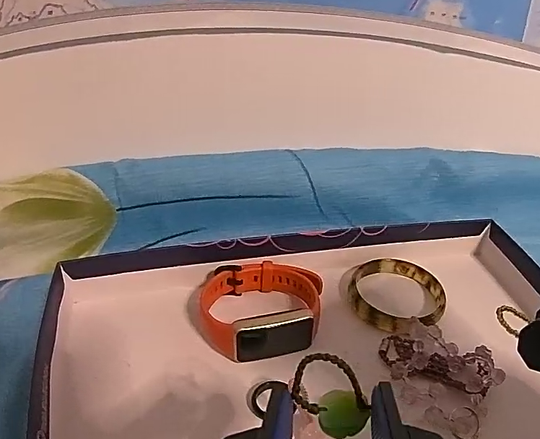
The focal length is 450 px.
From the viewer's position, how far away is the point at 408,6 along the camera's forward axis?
0.988 feet

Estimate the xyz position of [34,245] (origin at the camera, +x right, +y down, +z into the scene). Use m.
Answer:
(-0.180, 0.014, 0.304)

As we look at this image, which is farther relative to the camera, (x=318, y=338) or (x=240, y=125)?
(x=240, y=125)

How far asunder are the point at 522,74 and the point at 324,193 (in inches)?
8.76

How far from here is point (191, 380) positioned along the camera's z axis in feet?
0.68

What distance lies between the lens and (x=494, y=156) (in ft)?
1.26

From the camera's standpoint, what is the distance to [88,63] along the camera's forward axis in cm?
27.8

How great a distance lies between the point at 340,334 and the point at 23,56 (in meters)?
0.28

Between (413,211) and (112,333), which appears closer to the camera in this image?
(112,333)

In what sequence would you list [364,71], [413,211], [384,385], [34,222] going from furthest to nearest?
1. [413,211]
2. [364,71]
3. [34,222]
4. [384,385]

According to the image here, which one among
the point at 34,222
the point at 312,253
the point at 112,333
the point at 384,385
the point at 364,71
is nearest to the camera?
the point at 384,385

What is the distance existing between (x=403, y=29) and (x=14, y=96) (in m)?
0.29

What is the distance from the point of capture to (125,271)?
251 millimetres

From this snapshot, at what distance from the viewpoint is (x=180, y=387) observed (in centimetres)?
20.4

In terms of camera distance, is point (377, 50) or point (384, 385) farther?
point (377, 50)

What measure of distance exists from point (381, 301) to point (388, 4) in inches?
8.57

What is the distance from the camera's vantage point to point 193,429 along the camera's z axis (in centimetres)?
18.5

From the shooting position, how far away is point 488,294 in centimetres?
27.4

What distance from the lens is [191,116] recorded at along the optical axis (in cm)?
31.7

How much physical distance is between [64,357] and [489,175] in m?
0.37

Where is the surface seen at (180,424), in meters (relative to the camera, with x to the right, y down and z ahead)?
(-0.044, 0.092, 0.187)

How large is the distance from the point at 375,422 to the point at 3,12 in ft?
1.05

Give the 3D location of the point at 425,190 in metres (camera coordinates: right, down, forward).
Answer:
(0.131, -0.027, 0.363)
